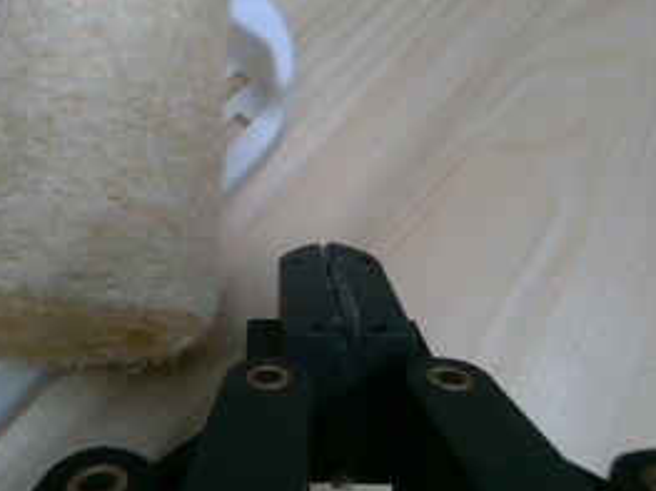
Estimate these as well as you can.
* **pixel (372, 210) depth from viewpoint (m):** 0.14
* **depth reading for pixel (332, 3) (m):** 0.16
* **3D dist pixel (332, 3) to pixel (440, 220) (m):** 0.08
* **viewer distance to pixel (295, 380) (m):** 0.07
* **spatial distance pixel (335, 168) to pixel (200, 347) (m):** 0.06
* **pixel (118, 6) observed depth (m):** 0.09
